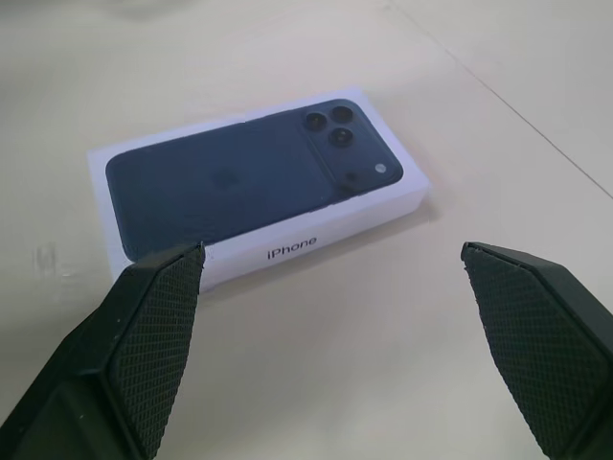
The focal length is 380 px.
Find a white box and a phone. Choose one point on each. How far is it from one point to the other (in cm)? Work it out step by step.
White box: pixel (256, 249), depth ~ 18.8 cm
Phone: pixel (209, 187), depth ~ 20.3 cm
Offset across the image ~ 4.2 cm
Depth offset = 20.3 - 18.8 = 1.5 cm
Straight-line distance = sqrt(offset across the image**2 + depth offset**2) = sqrt(4.2**2 + 1.5**2) = 4.5 cm
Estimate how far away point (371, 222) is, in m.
0.215
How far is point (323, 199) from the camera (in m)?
0.204
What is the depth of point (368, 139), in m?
0.232
